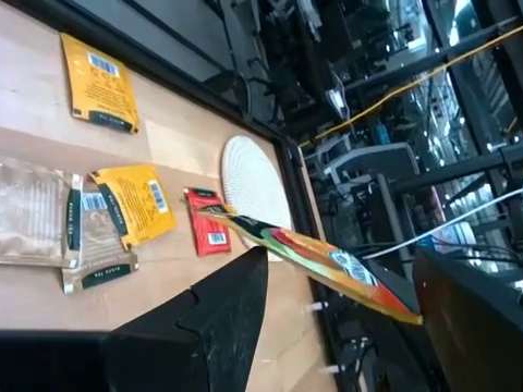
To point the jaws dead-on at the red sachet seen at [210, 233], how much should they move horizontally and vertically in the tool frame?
left 10.6 cm, down 11.1 cm
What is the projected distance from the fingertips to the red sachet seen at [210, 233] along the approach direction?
roughly 25.2 cm
